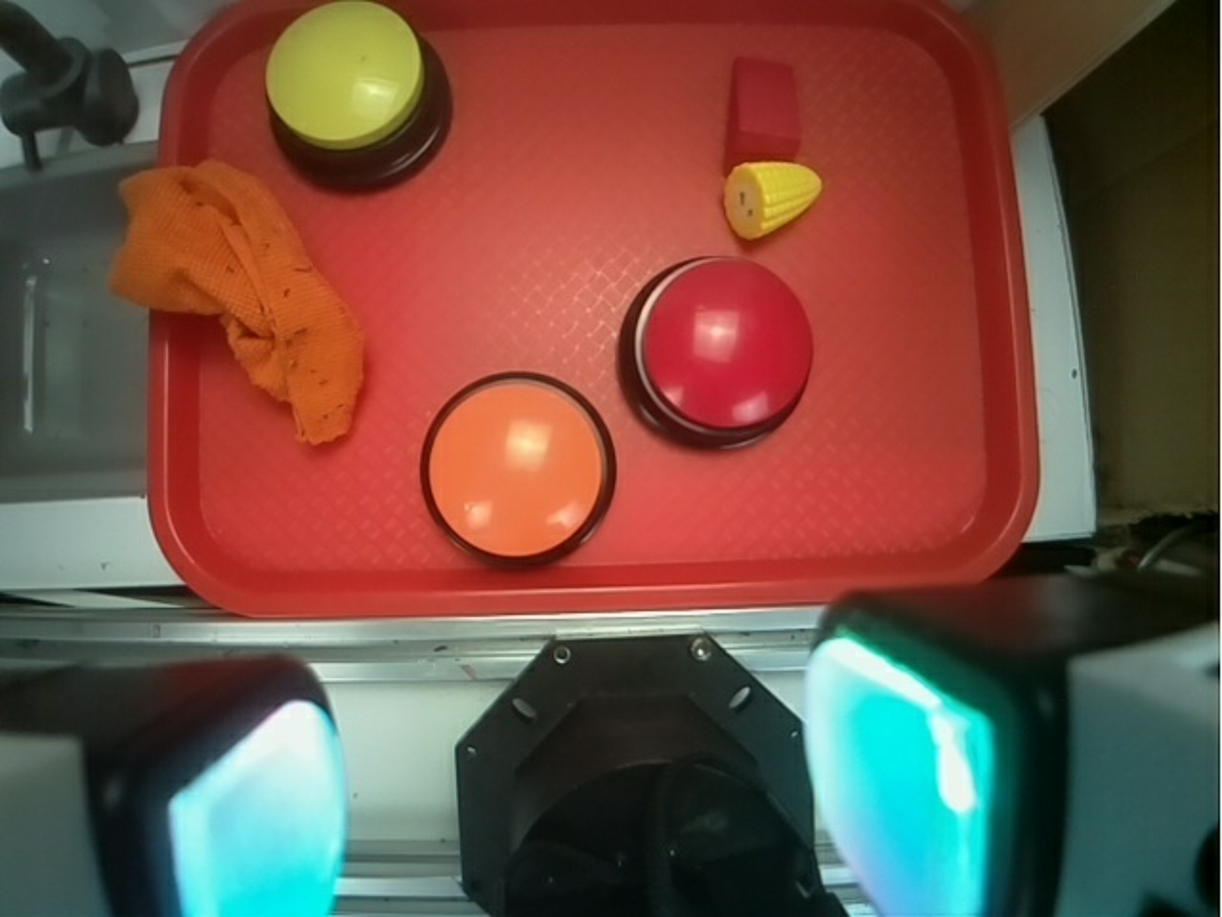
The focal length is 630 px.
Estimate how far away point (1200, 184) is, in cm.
24.3
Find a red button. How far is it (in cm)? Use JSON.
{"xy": [722, 350], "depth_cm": 25.7}
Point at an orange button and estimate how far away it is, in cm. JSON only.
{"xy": [518, 469], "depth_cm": 25.4}
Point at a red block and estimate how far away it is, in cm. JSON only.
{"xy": [762, 104], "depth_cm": 27.7}
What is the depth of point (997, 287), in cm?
29.1
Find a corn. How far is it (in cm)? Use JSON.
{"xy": [770, 195], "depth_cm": 26.3}
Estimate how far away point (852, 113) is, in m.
0.300
